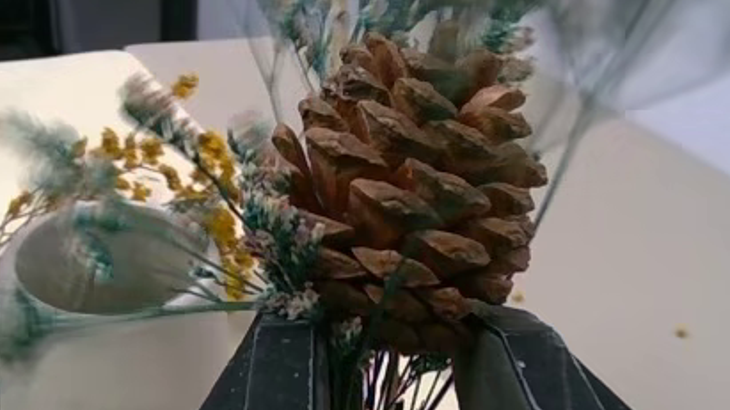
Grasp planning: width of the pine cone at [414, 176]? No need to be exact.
29 millimeters

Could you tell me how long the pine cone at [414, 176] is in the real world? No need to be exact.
44 millimeters

